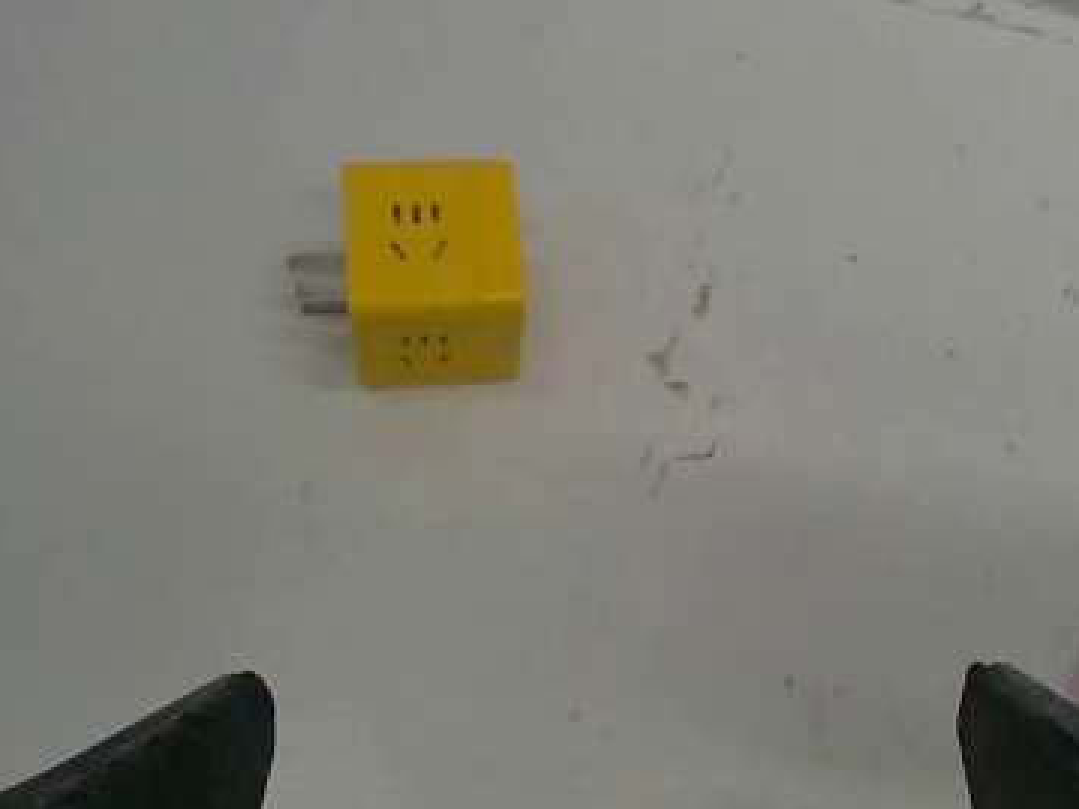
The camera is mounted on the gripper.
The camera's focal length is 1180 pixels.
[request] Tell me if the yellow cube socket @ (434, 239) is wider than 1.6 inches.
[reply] Yes.
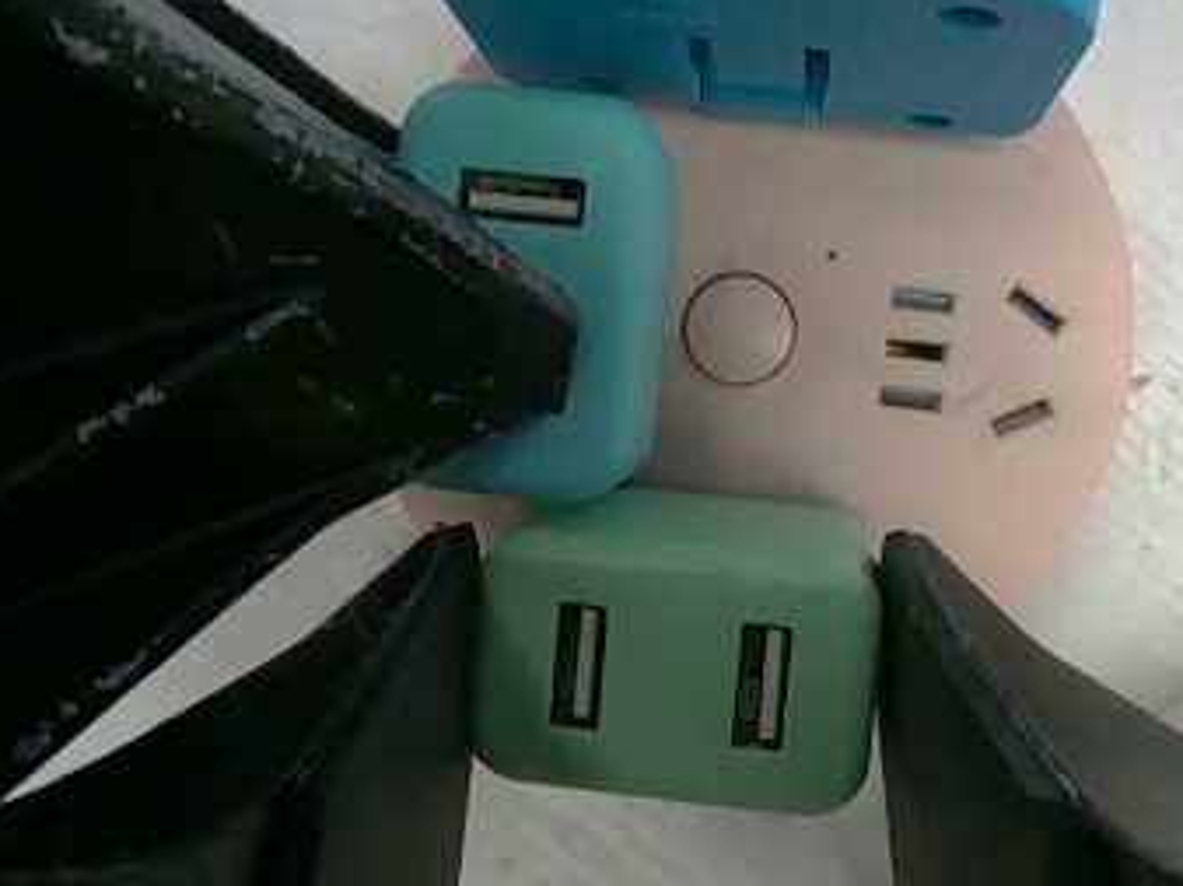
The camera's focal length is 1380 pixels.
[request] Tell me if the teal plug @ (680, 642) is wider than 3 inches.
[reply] No.
